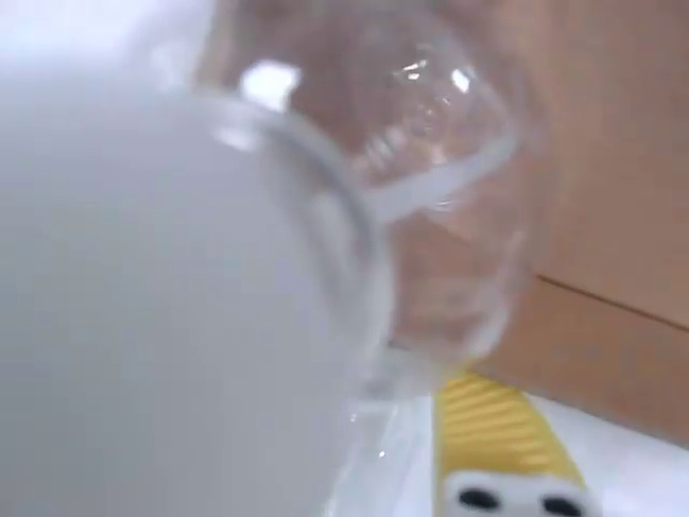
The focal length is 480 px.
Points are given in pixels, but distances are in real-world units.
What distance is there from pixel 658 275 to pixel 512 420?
2.31 inches

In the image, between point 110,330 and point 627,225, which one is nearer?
point 627,225

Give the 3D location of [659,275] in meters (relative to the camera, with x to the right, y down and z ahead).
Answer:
(0.080, 0.004, 0.124)

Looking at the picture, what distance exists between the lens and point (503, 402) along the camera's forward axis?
10.7 centimetres

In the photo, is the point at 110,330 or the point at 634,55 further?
the point at 110,330

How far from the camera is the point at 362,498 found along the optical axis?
0.173 metres

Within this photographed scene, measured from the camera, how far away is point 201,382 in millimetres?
176

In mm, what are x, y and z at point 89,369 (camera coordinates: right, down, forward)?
(-99, 42, 188)

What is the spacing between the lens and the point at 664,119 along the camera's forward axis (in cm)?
11.5

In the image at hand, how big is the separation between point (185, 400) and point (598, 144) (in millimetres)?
157

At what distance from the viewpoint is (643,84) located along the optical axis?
0.115 m

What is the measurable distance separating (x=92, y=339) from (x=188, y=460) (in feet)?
0.195

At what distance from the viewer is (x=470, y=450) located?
9.4 cm

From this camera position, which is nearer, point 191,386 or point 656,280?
point 656,280

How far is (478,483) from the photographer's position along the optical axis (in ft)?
0.273

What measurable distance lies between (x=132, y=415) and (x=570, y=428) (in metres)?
0.157

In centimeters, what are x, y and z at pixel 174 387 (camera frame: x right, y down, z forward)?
(-6.3, 4.7, 18.0)

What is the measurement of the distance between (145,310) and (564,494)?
14.3 centimetres

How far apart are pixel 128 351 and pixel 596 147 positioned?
166 mm

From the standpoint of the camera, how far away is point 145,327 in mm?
175

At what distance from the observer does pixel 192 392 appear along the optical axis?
0.178 m
